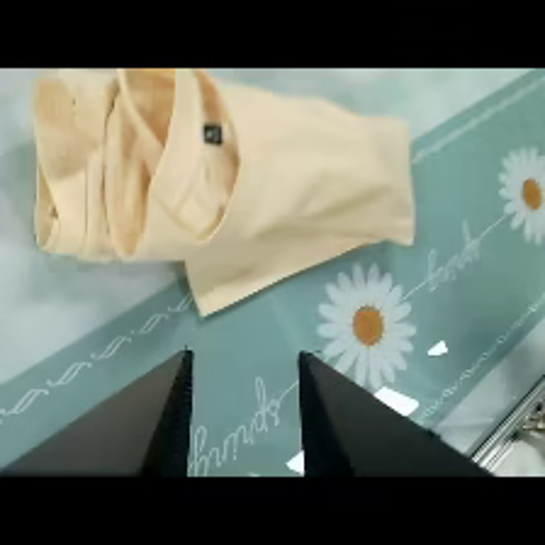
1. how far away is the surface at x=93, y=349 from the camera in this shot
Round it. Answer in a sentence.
Along the camera's viewing axis, the surface at x=93, y=349 is 16 in out.
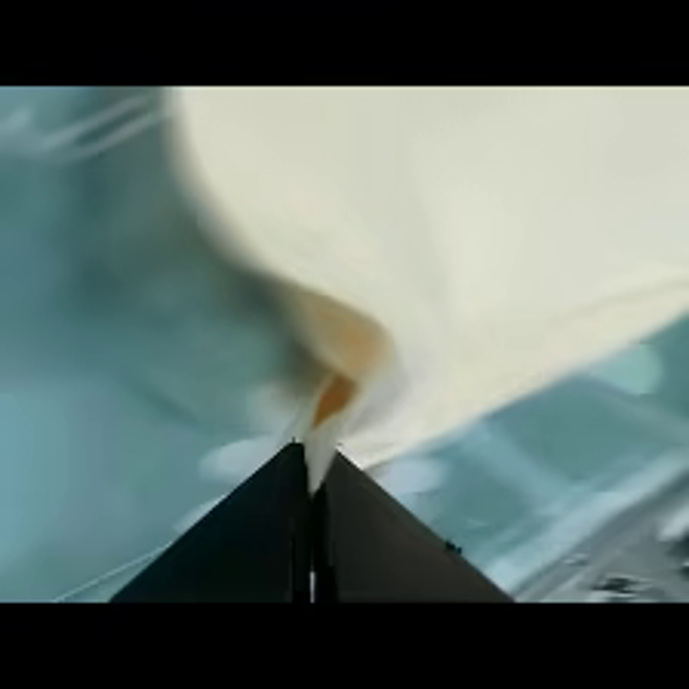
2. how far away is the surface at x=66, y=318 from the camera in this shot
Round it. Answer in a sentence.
Along the camera's viewing axis, the surface at x=66, y=318 is 6 in out.
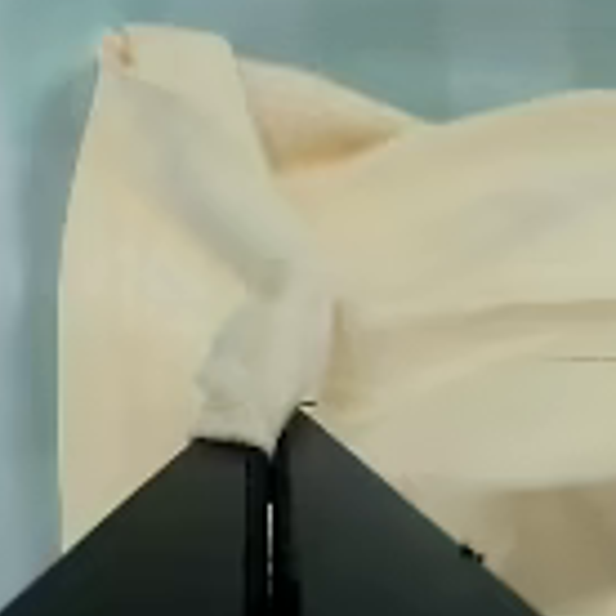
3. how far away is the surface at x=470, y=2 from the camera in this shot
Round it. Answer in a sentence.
Along the camera's viewing axis, the surface at x=470, y=2 is 11 in out.
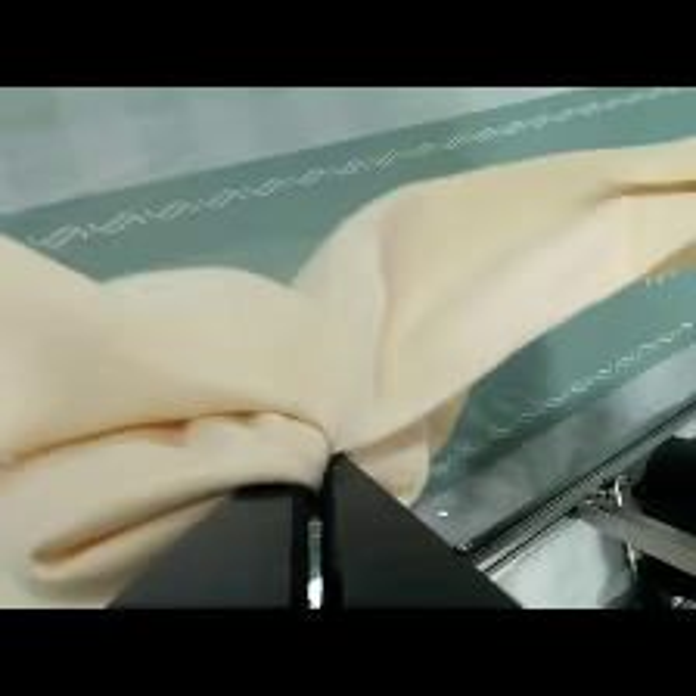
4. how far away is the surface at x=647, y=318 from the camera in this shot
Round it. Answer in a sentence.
Along the camera's viewing axis, the surface at x=647, y=318 is 28 in out.
